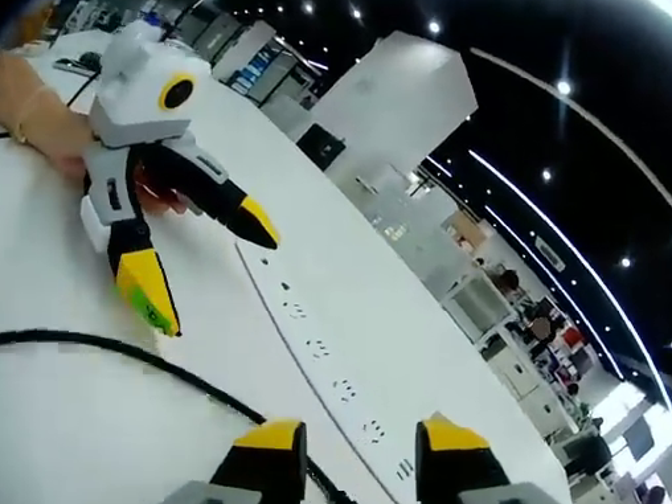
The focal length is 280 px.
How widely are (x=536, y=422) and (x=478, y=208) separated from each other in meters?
4.155

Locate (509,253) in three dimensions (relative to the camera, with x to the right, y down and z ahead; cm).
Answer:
(344.8, -5.7, 482.8)

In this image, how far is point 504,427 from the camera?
1.262 ft

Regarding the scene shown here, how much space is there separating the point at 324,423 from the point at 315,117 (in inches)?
129.37

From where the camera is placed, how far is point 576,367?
3.066 meters

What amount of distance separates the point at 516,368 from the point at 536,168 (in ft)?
10.692

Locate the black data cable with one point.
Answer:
[105, 343]

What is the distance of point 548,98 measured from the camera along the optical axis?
2.055 m

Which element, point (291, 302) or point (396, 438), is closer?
point (396, 438)

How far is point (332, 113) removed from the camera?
2.847 meters

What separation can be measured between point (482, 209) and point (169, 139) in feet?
17.679

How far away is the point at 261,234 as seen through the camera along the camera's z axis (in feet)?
0.753

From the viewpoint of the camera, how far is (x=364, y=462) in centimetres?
16.4

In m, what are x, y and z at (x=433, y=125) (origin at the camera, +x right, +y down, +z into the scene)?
(1.057, -1.469, 2.810)

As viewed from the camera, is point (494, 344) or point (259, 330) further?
point (494, 344)

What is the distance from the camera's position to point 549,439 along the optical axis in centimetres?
127.3

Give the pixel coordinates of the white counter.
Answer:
(37,480)

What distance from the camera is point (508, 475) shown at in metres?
0.254

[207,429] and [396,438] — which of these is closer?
[207,429]

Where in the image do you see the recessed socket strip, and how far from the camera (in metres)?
(328,361), 0.237 metres
